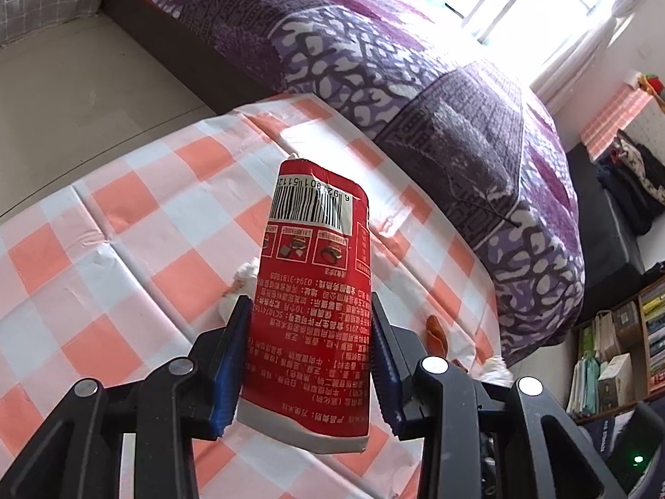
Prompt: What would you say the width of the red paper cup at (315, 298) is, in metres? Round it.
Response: 0.04

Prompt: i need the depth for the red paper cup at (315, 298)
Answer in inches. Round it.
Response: 4

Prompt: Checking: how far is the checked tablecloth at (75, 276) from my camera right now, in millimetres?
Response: 241

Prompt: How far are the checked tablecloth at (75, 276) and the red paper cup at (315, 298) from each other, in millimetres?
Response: 258

